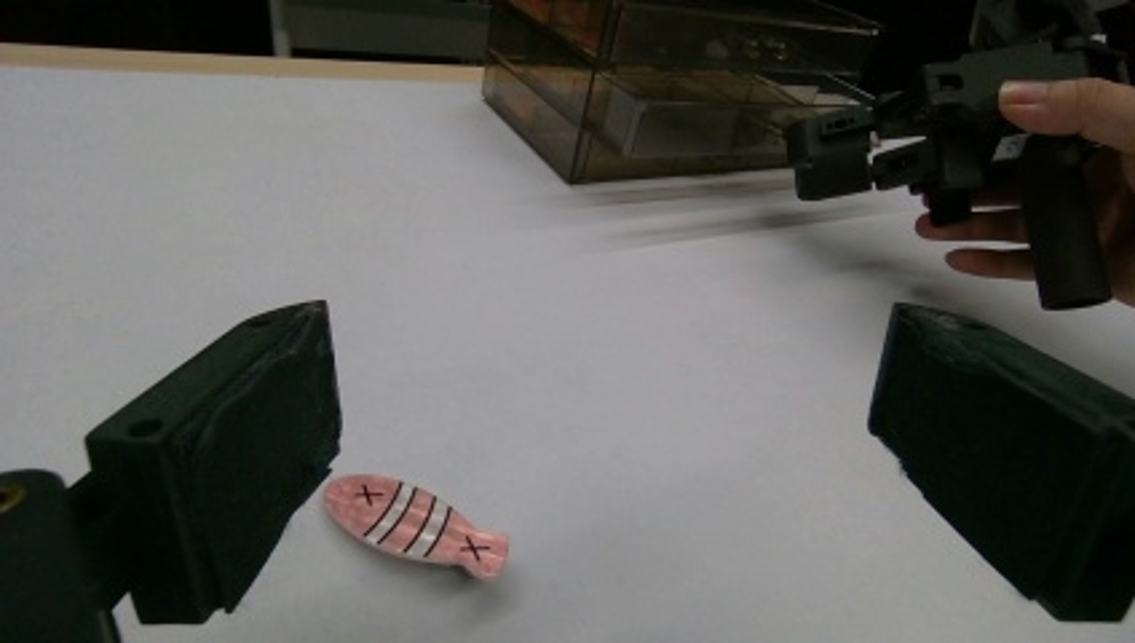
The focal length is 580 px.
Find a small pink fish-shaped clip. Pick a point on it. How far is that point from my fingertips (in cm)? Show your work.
Where the fingertips would meet: at (620, 354), depth ≈ 11.2 cm
Small pink fish-shaped clip: at (392, 515), depth ≈ 15.8 cm
Forward = object depth - fingertip depth = 15.8 - 11.2 = 4.6 cm
Right of the fingertips ≈ -5.8 cm
Down from the fingertips ≈ 4.7 cm
Straight-line distance = √(forward² + right² + down²) = √(4.6² + (-5.8)² + 4.7²) = 8.8 cm
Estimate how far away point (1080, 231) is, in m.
0.27
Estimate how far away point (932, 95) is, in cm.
25.5
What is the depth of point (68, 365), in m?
0.18
